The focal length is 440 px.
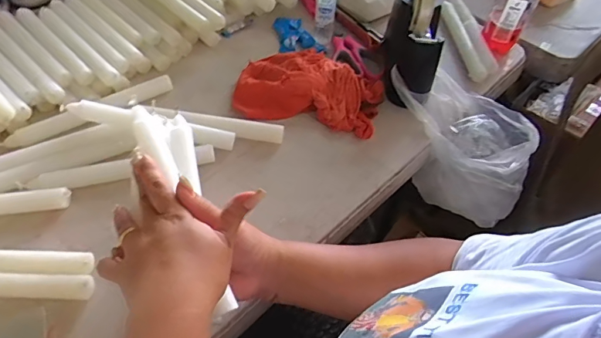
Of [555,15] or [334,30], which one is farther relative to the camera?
[555,15]

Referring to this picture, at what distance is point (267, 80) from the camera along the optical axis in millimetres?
590

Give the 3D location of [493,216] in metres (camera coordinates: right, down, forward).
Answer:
(0.280, 0.069, 0.640)

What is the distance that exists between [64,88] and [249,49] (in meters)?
0.26

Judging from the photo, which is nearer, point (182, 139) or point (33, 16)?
point (182, 139)

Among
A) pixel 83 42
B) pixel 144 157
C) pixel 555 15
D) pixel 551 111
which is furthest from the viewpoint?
pixel 551 111

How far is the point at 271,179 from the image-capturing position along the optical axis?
531mm

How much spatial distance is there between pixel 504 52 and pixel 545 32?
5.48 inches

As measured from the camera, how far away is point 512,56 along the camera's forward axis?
0.73m

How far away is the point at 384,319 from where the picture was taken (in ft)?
1.00

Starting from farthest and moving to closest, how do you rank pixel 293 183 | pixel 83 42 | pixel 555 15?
pixel 555 15
pixel 83 42
pixel 293 183

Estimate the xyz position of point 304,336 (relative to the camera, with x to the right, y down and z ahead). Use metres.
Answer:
(0.006, 0.220, 0.577)

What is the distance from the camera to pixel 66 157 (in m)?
0.50

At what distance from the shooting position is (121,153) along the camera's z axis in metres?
0.50

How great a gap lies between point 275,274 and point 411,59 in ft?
1.38

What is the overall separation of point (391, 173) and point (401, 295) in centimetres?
24.2

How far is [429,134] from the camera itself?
0.59 metres

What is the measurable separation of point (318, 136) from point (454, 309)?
33.3 cm

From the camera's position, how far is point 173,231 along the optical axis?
13.17 inches

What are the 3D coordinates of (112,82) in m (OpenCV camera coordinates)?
(-0.250, -0.115, 0.586)

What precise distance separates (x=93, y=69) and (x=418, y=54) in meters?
0.45

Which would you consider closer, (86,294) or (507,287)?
(507,287)

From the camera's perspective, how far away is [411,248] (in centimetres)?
42.9
